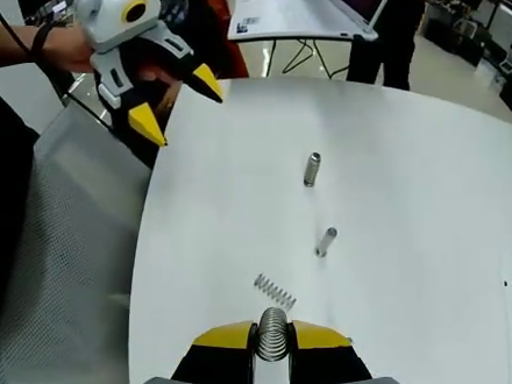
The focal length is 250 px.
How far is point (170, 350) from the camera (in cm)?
23.4
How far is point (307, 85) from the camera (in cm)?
46.0
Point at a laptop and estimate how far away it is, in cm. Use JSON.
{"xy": [255, 22], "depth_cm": 34.5}
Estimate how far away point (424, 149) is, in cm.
38.6
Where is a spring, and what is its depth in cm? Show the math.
Pixel: (263, 284)
Endpoints: (256, 278), (292, 305)
Apparent size = √((292 - 256)² + (305 - 278)²) = 45 px
Real size ≈ 5.2 cm
Depth = focal length · real size / apparent size = 250 · 5.2 / 45 = 28.9 cm
